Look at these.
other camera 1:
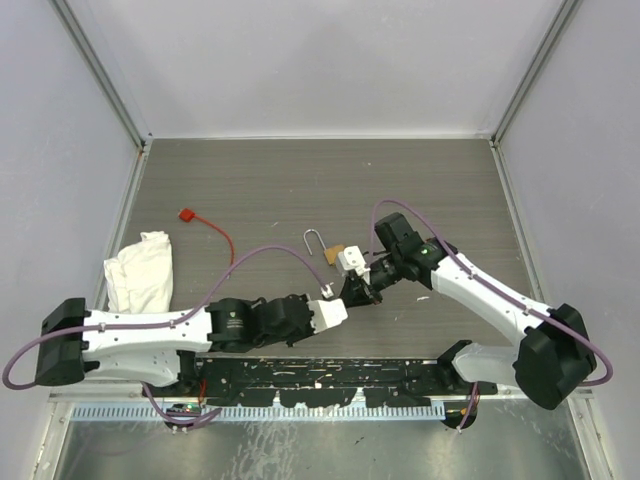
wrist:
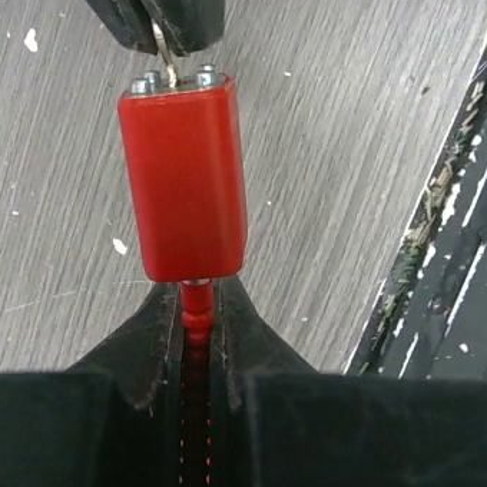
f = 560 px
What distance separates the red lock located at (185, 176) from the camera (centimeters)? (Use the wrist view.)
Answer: about 8.7 centimeters
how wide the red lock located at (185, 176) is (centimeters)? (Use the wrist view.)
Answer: about 1.8 centimeters
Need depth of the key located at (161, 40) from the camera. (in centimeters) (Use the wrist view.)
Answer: about 9.1 centimeters
